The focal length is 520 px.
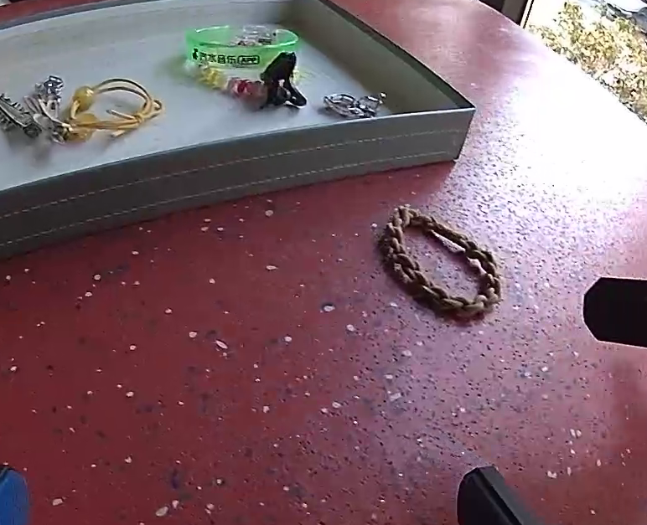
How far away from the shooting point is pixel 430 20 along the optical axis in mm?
482

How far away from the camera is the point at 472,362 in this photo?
0.198m

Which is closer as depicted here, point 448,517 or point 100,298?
point 448,517

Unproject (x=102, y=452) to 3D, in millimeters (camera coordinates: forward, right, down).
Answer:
(145, -69, 60)

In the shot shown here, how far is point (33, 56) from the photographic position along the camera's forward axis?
0.306m

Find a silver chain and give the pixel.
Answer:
(23, 113)

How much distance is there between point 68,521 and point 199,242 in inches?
4.92

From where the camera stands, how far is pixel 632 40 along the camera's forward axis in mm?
3631

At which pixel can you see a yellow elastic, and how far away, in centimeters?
(111, 113), 26.6 centimeters

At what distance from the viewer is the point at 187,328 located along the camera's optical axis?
184mm

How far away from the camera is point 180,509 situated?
0.138 m

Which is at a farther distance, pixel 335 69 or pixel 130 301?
pixel 335 69

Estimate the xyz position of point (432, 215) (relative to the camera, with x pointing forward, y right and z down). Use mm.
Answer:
(256, 55, -24)

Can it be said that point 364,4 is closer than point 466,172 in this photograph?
No

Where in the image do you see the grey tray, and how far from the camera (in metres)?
[153, 193], 0.206 metres

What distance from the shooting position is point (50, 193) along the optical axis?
7.04 inches

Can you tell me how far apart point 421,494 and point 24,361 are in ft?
0.483

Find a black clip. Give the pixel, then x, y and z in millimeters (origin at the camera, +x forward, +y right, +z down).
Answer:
[279,84], at (283, -22, -102)

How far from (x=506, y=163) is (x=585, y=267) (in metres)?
0.086

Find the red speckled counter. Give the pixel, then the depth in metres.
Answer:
(204,385), 0.170 metres

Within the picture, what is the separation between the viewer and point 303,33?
1.263 feet

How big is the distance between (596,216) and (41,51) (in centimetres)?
38.8

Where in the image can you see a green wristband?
(241, 46)
